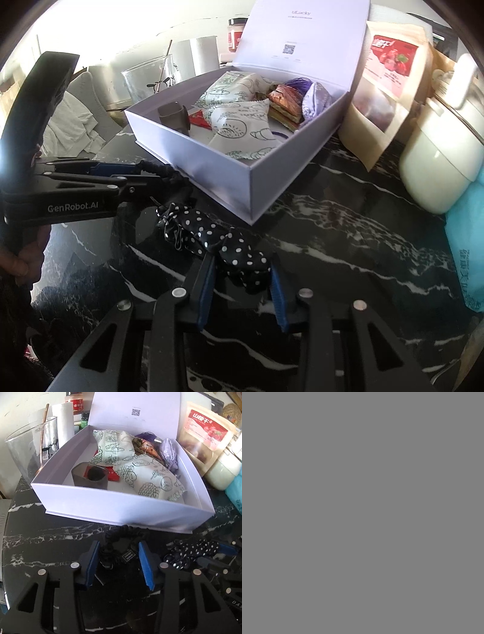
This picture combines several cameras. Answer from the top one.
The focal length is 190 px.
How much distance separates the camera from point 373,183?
0.544ft

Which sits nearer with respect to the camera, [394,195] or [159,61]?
[394,195]

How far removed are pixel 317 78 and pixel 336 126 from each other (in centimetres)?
8.5

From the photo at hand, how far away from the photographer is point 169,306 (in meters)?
0.065

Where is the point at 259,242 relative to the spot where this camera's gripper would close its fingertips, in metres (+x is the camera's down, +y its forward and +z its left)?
(-0.010, 0.010, -0.013)

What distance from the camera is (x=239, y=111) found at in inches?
6.65

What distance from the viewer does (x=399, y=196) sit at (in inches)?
6.04

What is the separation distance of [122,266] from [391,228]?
249 mm

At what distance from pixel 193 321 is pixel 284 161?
117 mm

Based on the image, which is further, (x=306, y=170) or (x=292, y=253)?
(x=306, y=170)

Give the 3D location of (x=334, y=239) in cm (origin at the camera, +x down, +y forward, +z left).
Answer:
(2.5, 13.5, -7.6)

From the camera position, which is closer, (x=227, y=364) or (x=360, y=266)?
(x=227, y=364)

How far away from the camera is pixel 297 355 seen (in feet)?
0.293

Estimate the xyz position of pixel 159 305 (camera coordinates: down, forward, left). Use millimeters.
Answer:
(40, 64, 34)

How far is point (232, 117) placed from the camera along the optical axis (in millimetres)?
158

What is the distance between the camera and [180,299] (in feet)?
0.228

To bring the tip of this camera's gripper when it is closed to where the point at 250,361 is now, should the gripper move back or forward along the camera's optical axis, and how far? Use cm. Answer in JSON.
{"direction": "back", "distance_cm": 4.0}

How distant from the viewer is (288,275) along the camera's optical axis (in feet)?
0.296

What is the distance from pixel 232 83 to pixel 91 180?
0.697 feet

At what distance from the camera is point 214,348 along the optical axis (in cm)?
9.6

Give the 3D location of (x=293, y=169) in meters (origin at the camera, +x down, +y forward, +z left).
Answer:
(-0.034, 0.155, -0.046)

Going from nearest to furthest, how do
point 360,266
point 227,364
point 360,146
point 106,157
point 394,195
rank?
point 227,364, point 360,266, point 394,195, point 360,146, point 106,157

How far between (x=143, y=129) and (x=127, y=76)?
0.114m

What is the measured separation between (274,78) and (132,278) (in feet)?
1.090

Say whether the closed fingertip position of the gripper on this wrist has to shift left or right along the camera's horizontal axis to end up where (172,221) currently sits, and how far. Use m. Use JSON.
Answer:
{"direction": "left", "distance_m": 0.049}

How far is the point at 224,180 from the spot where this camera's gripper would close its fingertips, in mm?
58

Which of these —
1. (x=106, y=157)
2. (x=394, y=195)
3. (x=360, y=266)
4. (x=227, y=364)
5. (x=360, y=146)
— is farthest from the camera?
(x=106, y=157)
